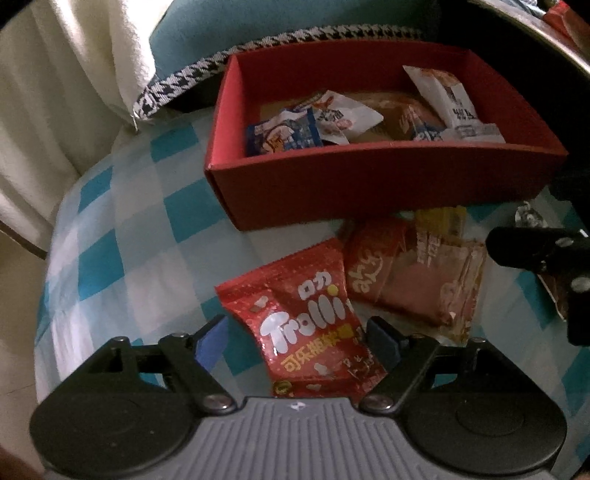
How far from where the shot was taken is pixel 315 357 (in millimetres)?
140

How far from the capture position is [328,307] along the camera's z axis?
15.1cm

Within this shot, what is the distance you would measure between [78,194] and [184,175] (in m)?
0.162

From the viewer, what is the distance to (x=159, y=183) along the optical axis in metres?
0.236

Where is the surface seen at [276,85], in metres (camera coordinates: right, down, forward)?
(-0.024, -0.186, 0.261)

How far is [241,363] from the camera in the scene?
0.552ft

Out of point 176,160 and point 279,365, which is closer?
point 279,365

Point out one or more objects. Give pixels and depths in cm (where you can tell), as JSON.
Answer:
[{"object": "red box", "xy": [368, 184], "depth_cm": 16.7}, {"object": "yellow packet", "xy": [440, 218], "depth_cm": 19.4}, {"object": "red Trolli packet", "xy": [305, 325], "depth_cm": 14.8}, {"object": "red-brown packet", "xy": [375, 266], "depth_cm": 17.4}, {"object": "clear biscuit packet", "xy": [449, 273]}, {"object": "white blanket", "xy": [74, 74]}]

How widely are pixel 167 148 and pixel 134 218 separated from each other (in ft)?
0.292

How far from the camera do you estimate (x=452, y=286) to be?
154 mm

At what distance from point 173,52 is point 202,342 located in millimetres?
266

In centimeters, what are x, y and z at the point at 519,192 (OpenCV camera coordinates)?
(19.4, -5.5, 18.0)

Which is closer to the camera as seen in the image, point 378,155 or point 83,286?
point 378,155

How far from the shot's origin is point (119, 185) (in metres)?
0.243

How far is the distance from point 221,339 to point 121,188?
21.8cm

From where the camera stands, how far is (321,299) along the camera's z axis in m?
0.152

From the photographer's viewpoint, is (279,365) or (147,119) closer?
(279,365)

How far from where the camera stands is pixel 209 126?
26.9cm
